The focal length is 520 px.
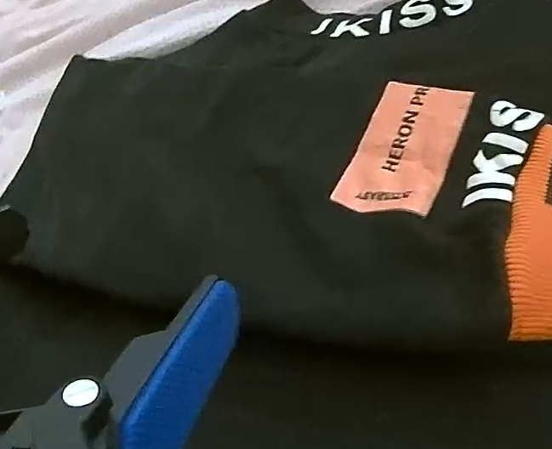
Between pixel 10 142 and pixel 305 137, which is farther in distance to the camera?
pixel 10 142

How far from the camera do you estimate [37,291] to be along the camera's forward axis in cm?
23.2

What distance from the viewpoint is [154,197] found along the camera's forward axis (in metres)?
0.22

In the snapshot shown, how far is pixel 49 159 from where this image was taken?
271mm

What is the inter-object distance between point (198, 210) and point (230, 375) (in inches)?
2.65

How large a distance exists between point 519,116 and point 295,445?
0.481 feet

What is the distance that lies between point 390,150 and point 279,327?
0.282 ft

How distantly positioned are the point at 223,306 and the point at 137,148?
14.7 cm

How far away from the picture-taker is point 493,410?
140mm

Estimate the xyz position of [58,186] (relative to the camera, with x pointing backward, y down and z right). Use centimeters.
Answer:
(-25.2, -1.5, -11.3)

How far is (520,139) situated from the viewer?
0.589 ft

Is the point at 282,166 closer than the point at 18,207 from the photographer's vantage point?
Yes

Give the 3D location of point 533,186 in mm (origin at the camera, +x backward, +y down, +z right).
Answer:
(-169, -12, 91)

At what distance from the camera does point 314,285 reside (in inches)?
6.86

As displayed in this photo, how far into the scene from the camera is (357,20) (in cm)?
28.0

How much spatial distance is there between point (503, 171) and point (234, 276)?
104 mm

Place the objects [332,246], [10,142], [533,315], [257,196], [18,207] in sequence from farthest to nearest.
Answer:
[10,142], [18,207], [257,196], [332,246], [533,315]

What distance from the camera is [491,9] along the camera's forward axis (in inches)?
9.47

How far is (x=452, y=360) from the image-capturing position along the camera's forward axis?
154 millimetres

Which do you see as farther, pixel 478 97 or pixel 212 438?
pixel 478 97

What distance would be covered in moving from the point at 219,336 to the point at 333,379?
2.38 inches

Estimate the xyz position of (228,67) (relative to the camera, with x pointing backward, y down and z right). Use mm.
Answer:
(-276, -83, -28)

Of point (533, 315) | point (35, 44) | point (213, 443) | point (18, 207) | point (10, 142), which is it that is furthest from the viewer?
point (35, 44)
